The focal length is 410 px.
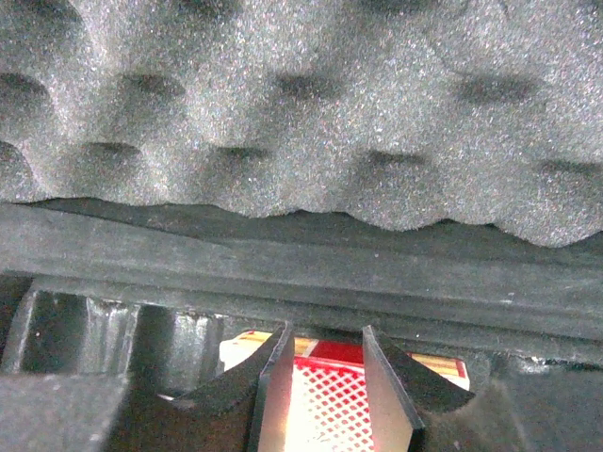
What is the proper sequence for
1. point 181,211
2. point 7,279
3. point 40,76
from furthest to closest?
point 7,279 → point 181,211 → point 40,76

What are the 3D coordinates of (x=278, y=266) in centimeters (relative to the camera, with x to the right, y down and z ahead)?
(-0.7, 1.3, 13.7)

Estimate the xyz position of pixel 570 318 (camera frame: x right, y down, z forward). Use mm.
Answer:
(82, 28, 117)

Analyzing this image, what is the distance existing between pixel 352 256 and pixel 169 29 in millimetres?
85

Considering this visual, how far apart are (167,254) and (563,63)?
0.430 feet

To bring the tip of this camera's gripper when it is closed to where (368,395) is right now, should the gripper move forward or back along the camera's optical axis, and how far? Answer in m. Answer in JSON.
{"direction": "back", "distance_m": 0.032}

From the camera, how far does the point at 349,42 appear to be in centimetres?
10.4

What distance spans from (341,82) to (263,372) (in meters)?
0.078

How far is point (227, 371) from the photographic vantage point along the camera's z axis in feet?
0.315

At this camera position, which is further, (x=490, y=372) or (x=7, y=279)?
(x=7, y=279)

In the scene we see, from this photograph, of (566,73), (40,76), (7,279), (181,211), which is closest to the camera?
(566,73)

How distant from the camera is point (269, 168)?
0.143 meters

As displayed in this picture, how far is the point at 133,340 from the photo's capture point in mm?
185

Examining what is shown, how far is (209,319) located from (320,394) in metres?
0.074

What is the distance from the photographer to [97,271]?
0.161 metres

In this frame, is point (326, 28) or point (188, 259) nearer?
point (326, 28)

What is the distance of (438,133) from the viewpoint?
0.113 m

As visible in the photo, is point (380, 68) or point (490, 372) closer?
point (380, 68)

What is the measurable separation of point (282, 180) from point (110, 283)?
8.9 cm

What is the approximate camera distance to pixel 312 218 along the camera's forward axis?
0.148m

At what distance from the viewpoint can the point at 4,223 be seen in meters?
0.167

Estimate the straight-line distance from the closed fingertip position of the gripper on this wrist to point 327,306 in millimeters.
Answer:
10

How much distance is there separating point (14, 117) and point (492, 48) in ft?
0.514

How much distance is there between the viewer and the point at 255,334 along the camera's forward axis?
0.556ft

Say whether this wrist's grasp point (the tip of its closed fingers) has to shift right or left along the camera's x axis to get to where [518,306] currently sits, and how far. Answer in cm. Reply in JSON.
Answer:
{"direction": "right", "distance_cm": 5.5}

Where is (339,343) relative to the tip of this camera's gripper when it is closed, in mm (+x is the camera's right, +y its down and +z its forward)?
(5, 8, 12)

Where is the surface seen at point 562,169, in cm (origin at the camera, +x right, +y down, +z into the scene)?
(7.7, -1.7, 11.4)
